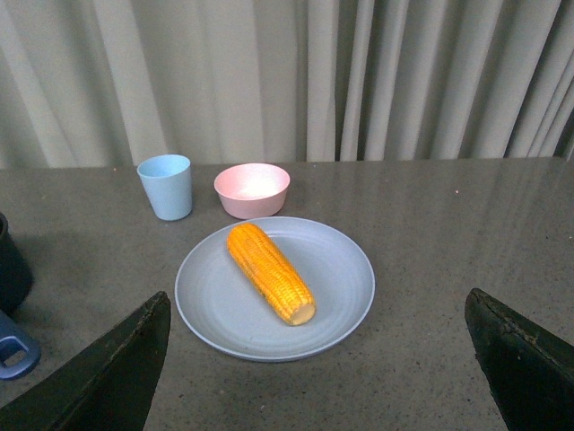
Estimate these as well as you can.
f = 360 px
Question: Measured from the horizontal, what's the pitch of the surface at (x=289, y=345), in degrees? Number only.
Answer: 4

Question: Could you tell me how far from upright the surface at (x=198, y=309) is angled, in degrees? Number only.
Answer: 57

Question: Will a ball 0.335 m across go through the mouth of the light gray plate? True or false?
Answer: false

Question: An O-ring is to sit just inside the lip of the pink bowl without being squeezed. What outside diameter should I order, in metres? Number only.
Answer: 0.115

